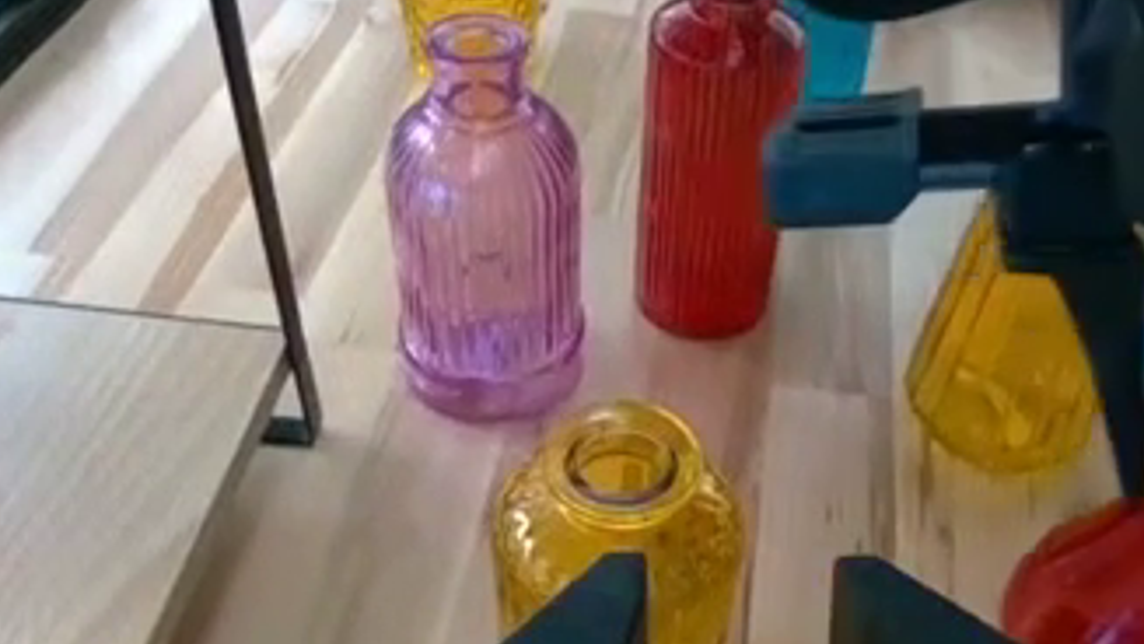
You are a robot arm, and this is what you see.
1. Which way, left or right, should the red vase at x=1138, y=589 be dragged across the image to reach the tall lilac vase at x=484, y=166?
left
2. Up or down: where is the tall lilac vase at x=484, y=166 in the image relative to the red vase at x=1138, y=589?
up
3. With the gripper camera view in mind, would the tall lilac vase at x=484, y=166 be narrower than 4 inches? Write 1 for yes and 0 for no.
1
